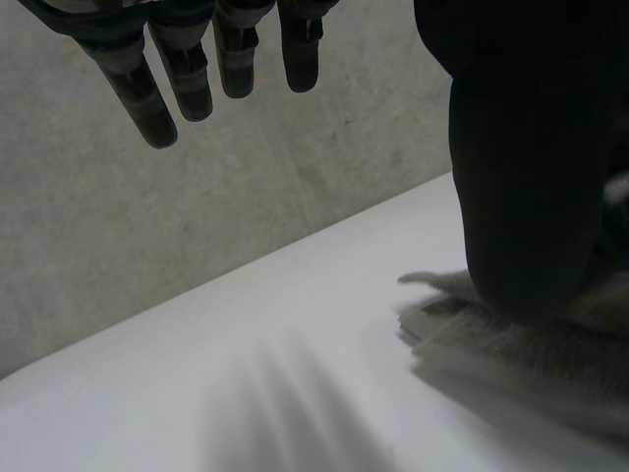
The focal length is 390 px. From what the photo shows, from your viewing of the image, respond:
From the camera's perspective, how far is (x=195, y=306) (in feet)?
1.887

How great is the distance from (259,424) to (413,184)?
0.608m

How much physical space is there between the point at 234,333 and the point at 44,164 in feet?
1.317

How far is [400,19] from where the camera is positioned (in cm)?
72.5

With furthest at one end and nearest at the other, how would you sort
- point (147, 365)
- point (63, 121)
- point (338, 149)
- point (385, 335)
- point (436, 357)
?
point (338, 149)
point (63, 121)
point (147, 365)
point (385, 335)
point (436, 357)

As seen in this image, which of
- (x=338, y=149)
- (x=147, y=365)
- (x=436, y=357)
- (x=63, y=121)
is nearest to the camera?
(x=436, y=357)

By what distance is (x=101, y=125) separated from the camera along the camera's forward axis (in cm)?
58.5

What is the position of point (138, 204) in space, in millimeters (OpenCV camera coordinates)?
(-285, -57, 617)

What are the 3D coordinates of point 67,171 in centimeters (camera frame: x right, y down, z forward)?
(-37.5, -10.2, 57.8)

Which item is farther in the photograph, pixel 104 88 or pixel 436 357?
pixel 104 88

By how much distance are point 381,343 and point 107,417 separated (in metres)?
0.272

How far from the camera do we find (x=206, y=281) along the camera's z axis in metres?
0.669

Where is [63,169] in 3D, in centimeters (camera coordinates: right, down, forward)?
(-38.0, -10.5, 57.6)

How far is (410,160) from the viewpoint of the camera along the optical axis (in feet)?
2.534

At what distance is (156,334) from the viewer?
52.4 cm

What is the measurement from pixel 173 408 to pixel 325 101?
0.556 meters

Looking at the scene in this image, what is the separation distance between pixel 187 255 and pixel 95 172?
0.618ft

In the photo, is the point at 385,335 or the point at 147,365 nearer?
the point at 385,335

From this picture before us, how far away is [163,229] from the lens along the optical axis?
63.5 cm

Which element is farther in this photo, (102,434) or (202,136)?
(202,136)

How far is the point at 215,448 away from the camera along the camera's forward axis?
0.270 meters

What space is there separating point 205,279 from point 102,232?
178mm

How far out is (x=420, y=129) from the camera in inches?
30.34
